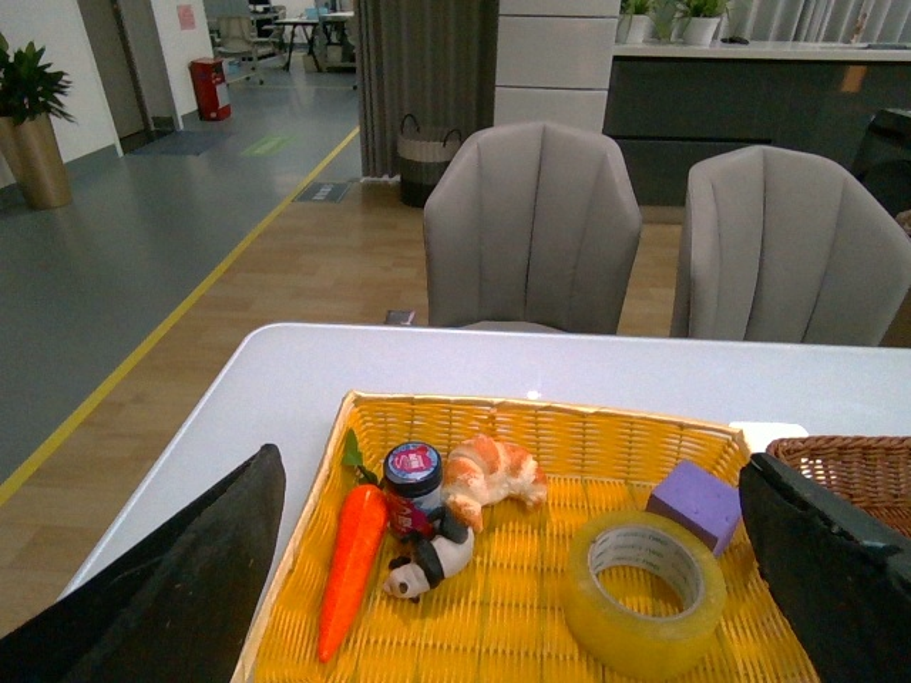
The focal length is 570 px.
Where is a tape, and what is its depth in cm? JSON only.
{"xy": [641, 646], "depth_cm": 36.8}
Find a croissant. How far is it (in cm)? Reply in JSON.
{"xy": [488, 470], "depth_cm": 49.0}
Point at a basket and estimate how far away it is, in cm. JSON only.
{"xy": [491, 625], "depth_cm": 42.0}
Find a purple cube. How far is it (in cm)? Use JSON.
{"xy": [693, 498], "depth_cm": 45.0}
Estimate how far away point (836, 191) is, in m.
0.969
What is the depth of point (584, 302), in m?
1.060
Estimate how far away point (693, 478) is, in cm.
46.7
